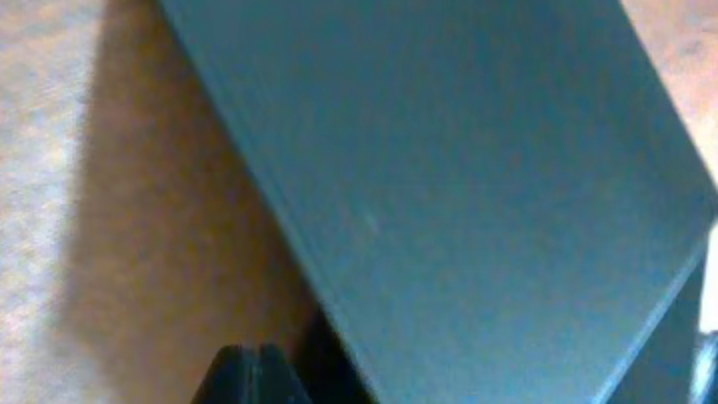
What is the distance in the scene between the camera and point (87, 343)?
6.38 inches

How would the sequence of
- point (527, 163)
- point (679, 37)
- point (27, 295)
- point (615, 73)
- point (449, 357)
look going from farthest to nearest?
point (679, 37) > point (615, 73) > point (527, 163) > point (449, 357) > point (27, 295)

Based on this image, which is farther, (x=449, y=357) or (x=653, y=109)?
(x=653, y=109)

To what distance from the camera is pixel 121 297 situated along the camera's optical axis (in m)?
0.167

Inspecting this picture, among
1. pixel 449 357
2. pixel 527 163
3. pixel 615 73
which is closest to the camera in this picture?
pixel 449 357

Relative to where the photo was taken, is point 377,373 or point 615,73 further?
point 615,73

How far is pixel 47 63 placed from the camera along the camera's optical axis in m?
0.136

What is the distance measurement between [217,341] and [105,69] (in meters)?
0.092

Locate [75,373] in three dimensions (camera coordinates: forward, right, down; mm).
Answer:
(161, -73, 44)

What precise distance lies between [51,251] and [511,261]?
13.0cm

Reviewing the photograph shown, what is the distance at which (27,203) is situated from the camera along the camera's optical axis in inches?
5.52

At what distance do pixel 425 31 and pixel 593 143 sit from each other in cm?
8.3

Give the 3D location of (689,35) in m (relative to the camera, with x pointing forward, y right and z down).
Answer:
(0.510, 0.240, -0.124)

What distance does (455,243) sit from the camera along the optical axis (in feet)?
0.622

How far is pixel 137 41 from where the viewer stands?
153 millimetres

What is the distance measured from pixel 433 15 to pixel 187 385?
0.136 m

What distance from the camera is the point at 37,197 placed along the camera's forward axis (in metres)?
0.142

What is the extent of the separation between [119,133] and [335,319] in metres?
0.070

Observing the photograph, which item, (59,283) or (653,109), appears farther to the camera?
(653,109)

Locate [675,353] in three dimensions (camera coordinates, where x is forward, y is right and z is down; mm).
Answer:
(330, 143, 68)

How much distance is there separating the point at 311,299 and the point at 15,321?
0.348 ft

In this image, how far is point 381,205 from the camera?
0.571 ft

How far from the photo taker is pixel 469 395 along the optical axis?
18.1cm
